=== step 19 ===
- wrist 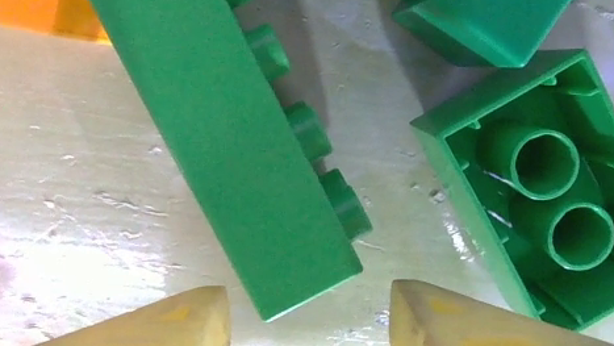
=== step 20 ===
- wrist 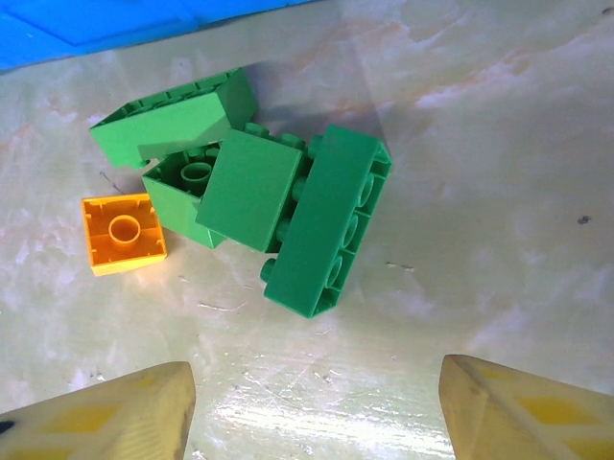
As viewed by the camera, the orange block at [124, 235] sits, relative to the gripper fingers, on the left.
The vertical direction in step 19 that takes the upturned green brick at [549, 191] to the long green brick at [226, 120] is up.
